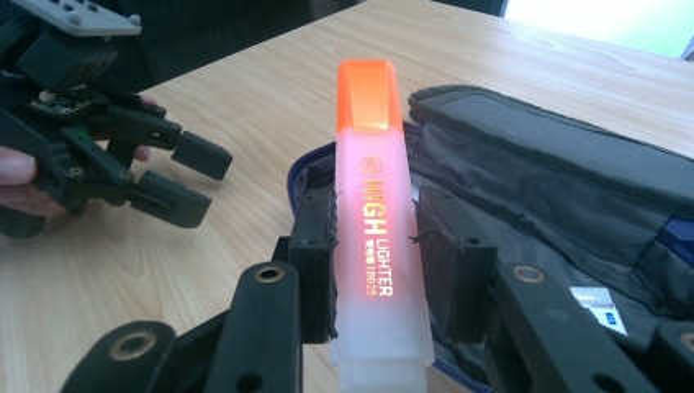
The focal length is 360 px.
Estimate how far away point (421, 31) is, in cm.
45.7
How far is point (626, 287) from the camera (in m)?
0.186
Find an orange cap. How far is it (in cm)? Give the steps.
Pixel: (367, 85)
Edges: (337, 95), (396, 95)
Span in the image = 396 − 337 = 59 px
True span ≈ 2.2 cm
Depth = focal length × true span / span in the image = 360 × 2.2 / 59 = 13.4 cm
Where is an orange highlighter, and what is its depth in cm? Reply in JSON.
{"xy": [382, 347], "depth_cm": 8.0}
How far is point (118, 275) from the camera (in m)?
0.233
